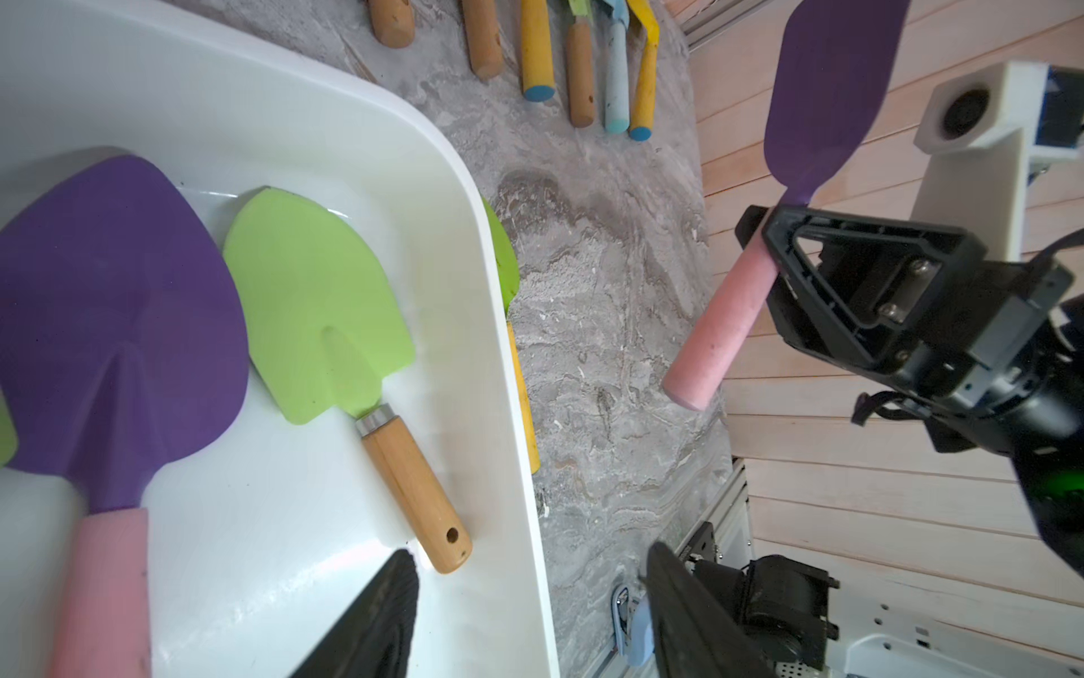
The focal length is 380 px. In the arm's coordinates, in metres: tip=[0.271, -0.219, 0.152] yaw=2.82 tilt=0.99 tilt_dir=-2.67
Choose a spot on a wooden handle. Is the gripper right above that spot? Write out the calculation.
Wooden handle: at (404, 469)
Spot straight below the gripper: (333, 491)
Error right in the image ≈ 0.023 m
Error up in the image ≈ 0.009 m
Image right, in the arm's axes = (cos(yaw), sin(yaw)) = (cos(2.82), sin(2.82)) = (-0.949, 0.316)
Image up, in the arm's axes = (-sin(yaw), cos(yaw)) = (-0.316, -0.949)
Move = error right × image right + error up × image up = 0.023 × (-0.949, 0.316) + 0.009 × (-0.316, -0.949) = (-0.025, -0.001) m
New position = tip + move = (0.271, -0.219) + (-0.025, -0.001) = (0.246, -0.220) m
Length of the move = √((-0.025)² + (-0.001)²) = 0.025 m
Lined up (within 0.02 m)? 0.025 ≥ 0.02, so no
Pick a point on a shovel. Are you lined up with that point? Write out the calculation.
Shovel: at (329, 337)
Spot straight below the gripper: (333, 491)
Error right in the image ≈ -0.011 m
Error up in the image ≈ 0.068 m
Image right, in the arm's axes = (cos(yaw), sin(yaw)) = (cos(2.82), sin(2.82)) = (-0.949, 0.316)
Image up, in the arm's axes = (-sin(yaw), cos(yaw)) = (-0.316, -0.949)
Move = error right × image right + error up × image up = -0.011 × (-0.949, 0.316) + 0.068 × (-0.316, -0.949) = (-0.011, -0.068) m
New position = tip + move = (0.271, -0.219) + (-0.011, -0.068) = (0.260, -0.287) m
Length of the move = √((-0.011)² + (-0.068)²) = 0.069 m
Lined up (within 0.02 m)? 0.069 ≥ 0.02, so no
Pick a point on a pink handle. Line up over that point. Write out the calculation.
Pink handle: at (743, 283)
Spot straight below the gripper: (333, 491)
Error right in the image ≈ 0.112 m
Error up in the image ≈ 0.088 m
Image right, in the arm's axes = (cos(yaw), sin(yaw)) = (cos(2.82), sin(2.82)) = (-0.949, 0.316)
Image up, in the arm's axes = (-sin(yaw), cos(yaw)) = (-0.316, -0.949)
Move = error right × image right + error up × image up = 0.112 × (-0.949, 0.316) + 0.088 × (-0.316, -0.949) = (-0.134, -0.048) m
New position = tip + move = (0.271, -0.219) + (-0.134, -0.048) = (0.137, -0.267) m
Length of the move = √((-0.134)² + (-0.048)²) = 0.142 m
Already lined up (within 0.02 m)? 0.142 ≥ 0.02, so no
